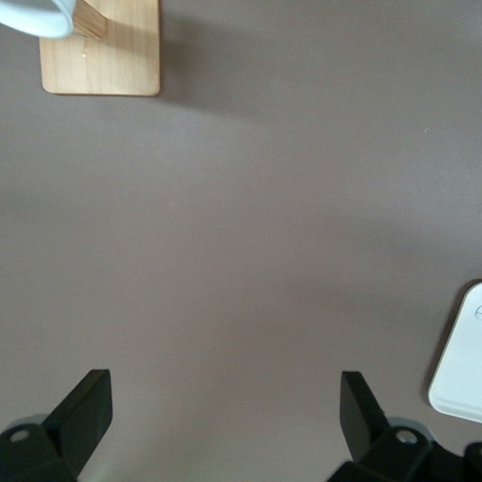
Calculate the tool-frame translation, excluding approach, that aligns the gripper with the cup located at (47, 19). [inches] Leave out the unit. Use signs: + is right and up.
-5.6, 8.7

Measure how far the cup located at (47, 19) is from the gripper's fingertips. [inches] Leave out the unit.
11.8

